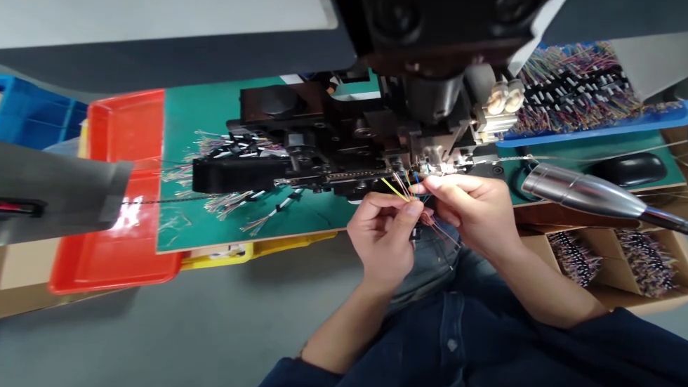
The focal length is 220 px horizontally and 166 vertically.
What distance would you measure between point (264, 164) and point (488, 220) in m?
0.23

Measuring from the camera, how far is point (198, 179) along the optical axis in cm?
24.6

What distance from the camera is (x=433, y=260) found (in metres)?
0.36

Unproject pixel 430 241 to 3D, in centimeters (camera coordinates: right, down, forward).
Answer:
(14.7, 11.2, 36.3)

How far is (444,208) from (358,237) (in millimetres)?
99

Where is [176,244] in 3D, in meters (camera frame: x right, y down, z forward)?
(-0.232, 0.098, 0.427)

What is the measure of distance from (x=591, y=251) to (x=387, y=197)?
111.0 cm

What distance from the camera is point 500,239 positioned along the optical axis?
180mm

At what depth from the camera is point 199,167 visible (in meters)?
0.24

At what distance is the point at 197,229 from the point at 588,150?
24.73 inches

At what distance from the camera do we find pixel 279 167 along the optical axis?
0.25m

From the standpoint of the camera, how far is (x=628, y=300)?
0.54 meters

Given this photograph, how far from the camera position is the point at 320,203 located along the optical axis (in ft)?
1.21

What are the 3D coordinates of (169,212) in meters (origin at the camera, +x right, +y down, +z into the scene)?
(-0.254, 0.038, 0.448)

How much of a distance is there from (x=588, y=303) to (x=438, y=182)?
0.29 m

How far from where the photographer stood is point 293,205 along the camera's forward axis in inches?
15.07

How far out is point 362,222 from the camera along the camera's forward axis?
0.24 metres
